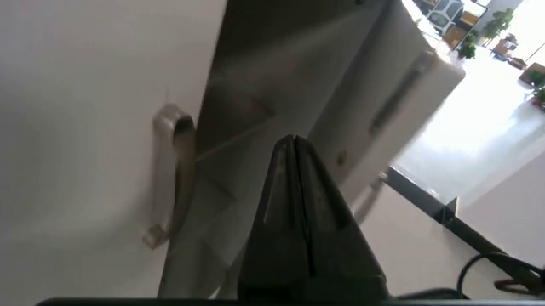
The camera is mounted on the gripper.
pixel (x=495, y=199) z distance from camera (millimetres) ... 1125
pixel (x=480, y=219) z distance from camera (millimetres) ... 1173
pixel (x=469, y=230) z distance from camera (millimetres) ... 1207
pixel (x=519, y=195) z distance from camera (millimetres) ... 1073
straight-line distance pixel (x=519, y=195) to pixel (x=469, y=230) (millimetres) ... 243
